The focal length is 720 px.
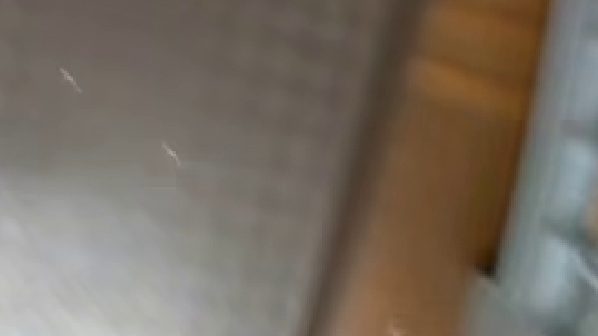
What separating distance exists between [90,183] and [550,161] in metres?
0.198

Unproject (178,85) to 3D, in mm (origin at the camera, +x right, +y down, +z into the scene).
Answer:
(-52, -36, 323)

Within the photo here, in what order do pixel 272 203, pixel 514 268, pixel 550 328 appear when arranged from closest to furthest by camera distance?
pixel 550 328 < pixel 514 268 < pixel 272 203

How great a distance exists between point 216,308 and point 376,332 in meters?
0.080

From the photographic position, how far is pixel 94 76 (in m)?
0.318

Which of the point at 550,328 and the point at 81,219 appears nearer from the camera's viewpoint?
the point at 550,328

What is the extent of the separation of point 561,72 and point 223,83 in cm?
14.3

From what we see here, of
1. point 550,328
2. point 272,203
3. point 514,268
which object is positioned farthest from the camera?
point 272,203

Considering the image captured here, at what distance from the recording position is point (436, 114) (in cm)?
34.0

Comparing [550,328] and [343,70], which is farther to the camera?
[343,70]

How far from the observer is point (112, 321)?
336mm

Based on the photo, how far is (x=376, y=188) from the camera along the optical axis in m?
0.343

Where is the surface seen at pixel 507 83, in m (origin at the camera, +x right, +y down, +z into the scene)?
(0.099, -0.039, 0.342)

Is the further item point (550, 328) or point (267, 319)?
point (267, 319)

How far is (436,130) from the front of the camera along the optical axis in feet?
1.121

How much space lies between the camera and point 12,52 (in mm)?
312

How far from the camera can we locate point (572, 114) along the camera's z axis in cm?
28.5

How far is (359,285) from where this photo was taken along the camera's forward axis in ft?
1.144

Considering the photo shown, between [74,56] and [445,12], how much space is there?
165mm

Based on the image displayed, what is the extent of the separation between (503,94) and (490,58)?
1.8 centimetres

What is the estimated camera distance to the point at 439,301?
355 millimetres

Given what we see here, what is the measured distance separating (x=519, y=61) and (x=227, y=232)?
0.518 ft

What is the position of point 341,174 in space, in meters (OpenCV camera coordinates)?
(0.020, 0.004, 0.338)
